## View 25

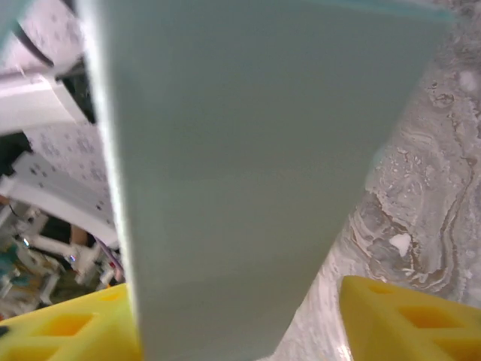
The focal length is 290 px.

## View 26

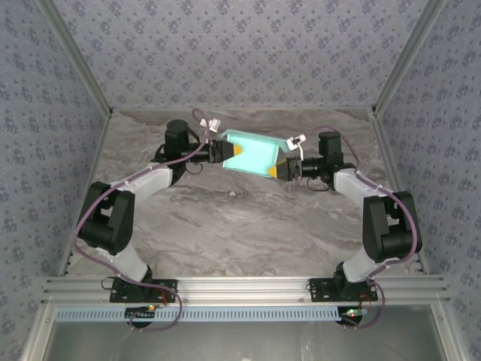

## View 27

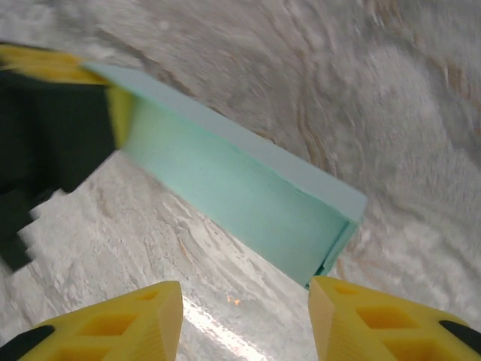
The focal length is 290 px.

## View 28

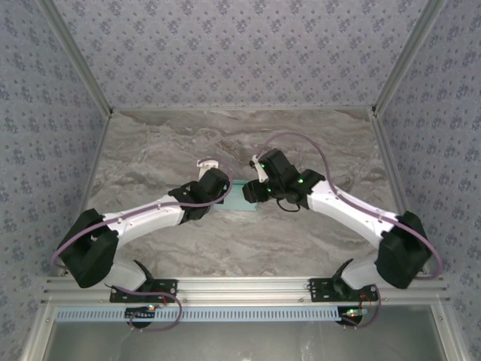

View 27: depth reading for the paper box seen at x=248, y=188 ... 5in
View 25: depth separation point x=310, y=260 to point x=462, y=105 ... 8in
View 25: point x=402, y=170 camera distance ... 12in
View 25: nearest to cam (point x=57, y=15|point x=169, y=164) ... Point x=169, y=164
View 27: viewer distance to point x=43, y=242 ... 12in
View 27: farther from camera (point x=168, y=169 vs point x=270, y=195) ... Point x=168, y=169
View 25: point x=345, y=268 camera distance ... 12in
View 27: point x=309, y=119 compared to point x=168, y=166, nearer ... Point x=168, y=166
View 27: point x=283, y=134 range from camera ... 10in
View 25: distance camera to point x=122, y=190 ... 2in
